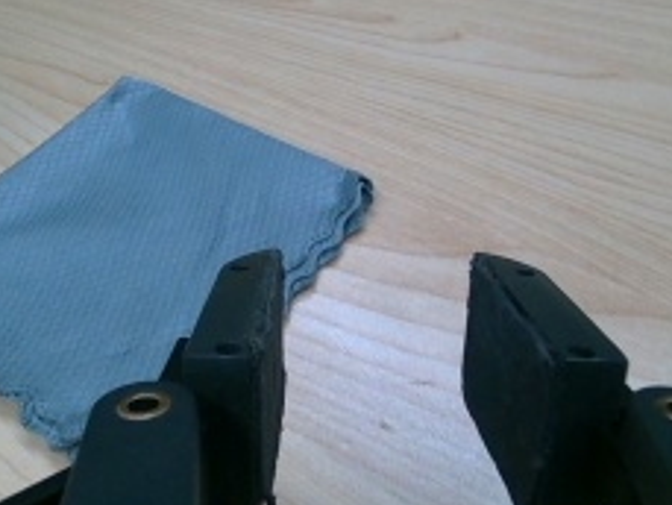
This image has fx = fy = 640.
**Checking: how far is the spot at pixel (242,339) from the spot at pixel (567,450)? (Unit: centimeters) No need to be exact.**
4 cm

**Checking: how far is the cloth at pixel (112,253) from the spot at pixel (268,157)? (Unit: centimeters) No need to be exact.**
6 cm

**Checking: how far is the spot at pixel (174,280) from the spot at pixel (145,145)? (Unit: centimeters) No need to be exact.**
7 cm

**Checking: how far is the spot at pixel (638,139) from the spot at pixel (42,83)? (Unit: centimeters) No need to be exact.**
24 cm

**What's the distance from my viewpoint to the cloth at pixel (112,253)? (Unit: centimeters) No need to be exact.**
21 cm

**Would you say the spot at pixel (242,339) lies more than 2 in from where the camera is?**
yes

